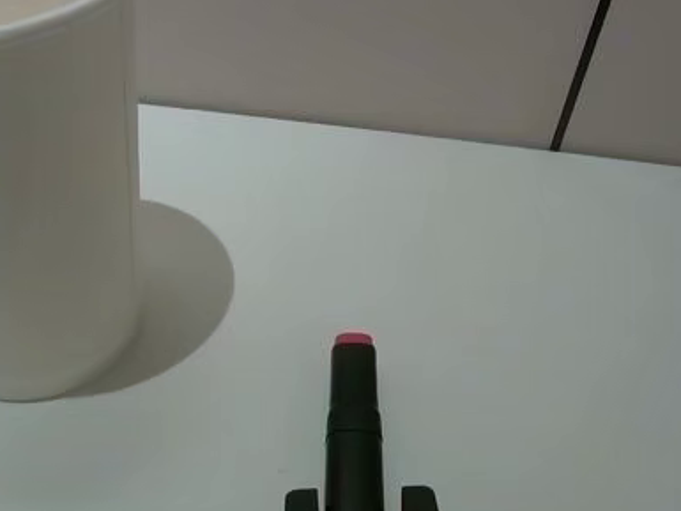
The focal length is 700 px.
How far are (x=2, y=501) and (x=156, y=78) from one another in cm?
19.9

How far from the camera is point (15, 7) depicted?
195 mm

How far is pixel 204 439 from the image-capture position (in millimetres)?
196

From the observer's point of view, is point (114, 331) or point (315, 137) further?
point (315, 137)

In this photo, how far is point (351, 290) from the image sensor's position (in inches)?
9.46

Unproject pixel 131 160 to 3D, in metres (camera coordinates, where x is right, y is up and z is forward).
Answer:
(-0.056, 0.025, 0.189)

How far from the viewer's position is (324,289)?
0.789 ft

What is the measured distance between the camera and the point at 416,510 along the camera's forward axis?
5.96 inches

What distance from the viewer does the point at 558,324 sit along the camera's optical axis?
0.768ft

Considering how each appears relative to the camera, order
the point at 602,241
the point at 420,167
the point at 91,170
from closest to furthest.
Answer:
1. the point at 91,170
2. the point at 602,241
3. the point at 420,167

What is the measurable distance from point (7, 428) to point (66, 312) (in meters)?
0.04

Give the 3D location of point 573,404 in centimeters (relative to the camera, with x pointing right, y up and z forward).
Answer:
(7.2, -4.6, 21.1)

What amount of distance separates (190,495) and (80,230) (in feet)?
0.25

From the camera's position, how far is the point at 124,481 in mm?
186

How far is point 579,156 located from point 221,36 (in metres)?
0.16

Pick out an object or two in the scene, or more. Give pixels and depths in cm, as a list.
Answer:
- pen (356,404): 17.9 cm

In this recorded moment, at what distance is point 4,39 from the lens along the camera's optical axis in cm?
13.1
